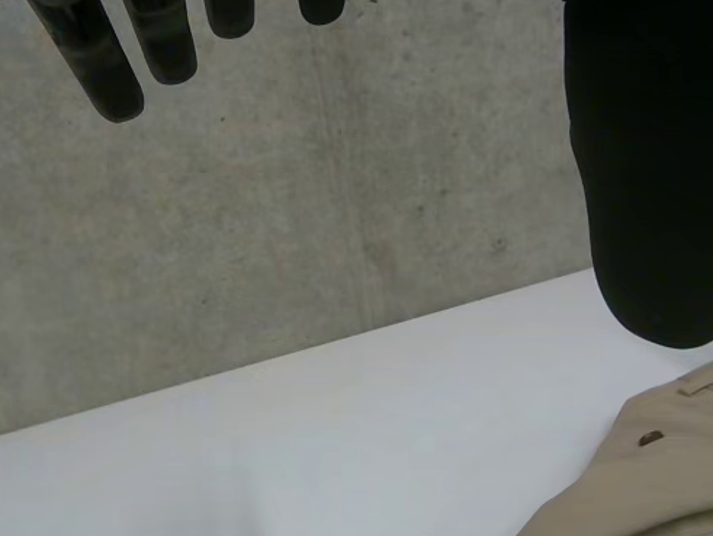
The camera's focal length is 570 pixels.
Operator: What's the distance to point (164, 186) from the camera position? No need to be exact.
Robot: 68 centimetres
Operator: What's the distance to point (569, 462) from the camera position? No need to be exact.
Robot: 50 centimetres
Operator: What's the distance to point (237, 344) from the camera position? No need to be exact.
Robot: 75 centimetres
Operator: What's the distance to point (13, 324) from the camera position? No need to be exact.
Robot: 66 centimetres
